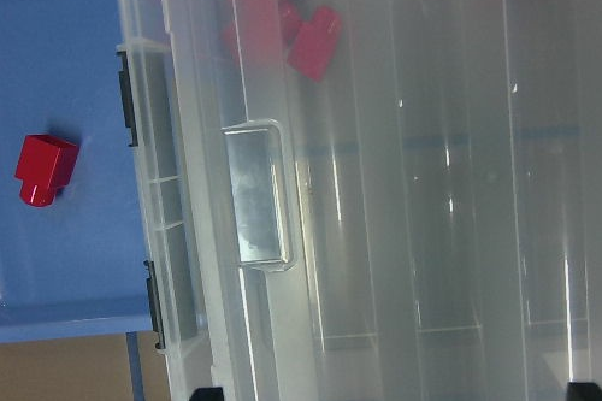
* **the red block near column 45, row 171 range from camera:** 0.463 metres
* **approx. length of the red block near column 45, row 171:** 0.062 metres
